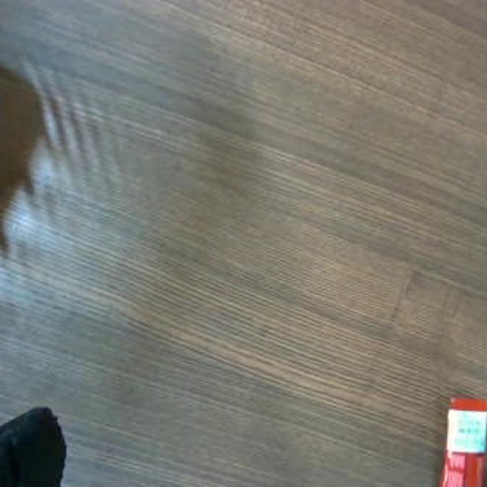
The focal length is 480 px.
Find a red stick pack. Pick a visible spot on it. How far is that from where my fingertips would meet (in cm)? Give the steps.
Where the fingertips would meet: pixel (297, 433), depth: about 9.5 cm
Red stick pack: pixel (462, 474), depth: about 29.9 cm
Forward = object depth - fingertip depth = 29.9 - 9.5 = 20.4 cm
Right of the fingertips: about 10.2 cm
Down from the fingertips: about 9.8 cm
Straight-line distance = sqrt(forward^2 + right^2 + down^2) = sqrt(20.4^2 + 10.2^2 + 9.8^2) = 24.8 cm
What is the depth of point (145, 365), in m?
0.28
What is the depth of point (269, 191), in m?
0.31
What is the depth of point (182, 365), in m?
0.28
